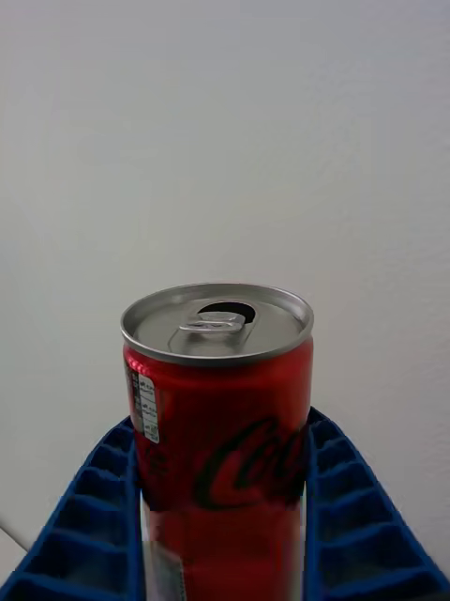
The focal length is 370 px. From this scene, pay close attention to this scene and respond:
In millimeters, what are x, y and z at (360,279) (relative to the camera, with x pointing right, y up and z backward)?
(86, 14, -231)

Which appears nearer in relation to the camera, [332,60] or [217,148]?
[332,60]

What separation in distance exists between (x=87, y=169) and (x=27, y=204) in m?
0.089

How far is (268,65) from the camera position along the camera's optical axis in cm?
21.8

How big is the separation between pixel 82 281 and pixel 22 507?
39.4 centimetres

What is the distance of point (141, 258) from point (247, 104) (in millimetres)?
142

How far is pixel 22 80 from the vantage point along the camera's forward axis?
31.0 cm

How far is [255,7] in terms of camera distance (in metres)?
0.212

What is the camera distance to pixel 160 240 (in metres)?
0.290

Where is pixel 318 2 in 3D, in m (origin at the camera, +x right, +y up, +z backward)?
(0.051, 0.162, -0.198)

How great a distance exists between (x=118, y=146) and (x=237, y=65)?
0.360 ft

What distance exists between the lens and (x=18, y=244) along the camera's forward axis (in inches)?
14.63

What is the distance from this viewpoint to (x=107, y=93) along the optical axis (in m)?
0.274

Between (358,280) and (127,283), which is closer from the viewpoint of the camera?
(358,280)

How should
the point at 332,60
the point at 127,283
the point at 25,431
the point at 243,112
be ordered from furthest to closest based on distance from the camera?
the point at 25,431 > the point at 127,283 > the point at 243,112 > the point at 332,60

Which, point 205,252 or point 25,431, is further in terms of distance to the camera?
point 25,431

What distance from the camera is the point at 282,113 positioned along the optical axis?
0.732ft

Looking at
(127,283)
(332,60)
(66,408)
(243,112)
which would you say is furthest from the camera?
(66,408)

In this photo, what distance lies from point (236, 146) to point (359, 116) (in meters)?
0.077

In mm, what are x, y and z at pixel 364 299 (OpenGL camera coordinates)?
(89, 1, -234)

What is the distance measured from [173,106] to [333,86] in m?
0.108

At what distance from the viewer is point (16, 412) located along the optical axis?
0.459 metres

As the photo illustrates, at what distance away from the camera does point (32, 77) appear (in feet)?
1.000
